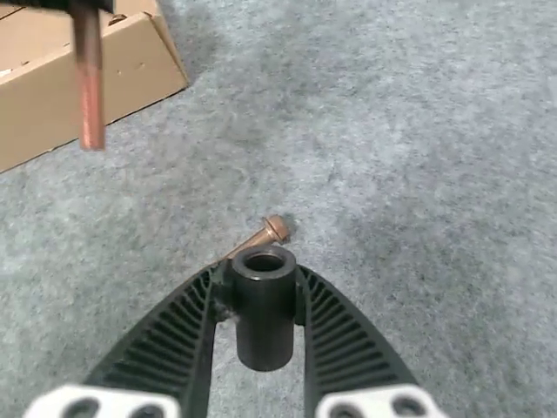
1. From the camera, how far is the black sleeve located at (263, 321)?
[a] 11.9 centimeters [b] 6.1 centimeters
a
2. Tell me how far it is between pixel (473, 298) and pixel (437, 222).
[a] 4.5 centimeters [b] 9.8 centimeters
a
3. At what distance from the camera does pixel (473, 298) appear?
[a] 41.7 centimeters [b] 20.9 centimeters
b
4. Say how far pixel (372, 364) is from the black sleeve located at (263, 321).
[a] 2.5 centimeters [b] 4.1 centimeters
b
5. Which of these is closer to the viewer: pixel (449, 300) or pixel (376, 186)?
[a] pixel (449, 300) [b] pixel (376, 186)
a
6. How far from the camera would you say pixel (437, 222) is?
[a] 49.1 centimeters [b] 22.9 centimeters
b
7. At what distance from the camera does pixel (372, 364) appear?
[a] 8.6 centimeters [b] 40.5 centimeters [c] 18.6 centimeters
a
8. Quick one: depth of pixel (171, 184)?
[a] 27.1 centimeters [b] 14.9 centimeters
a
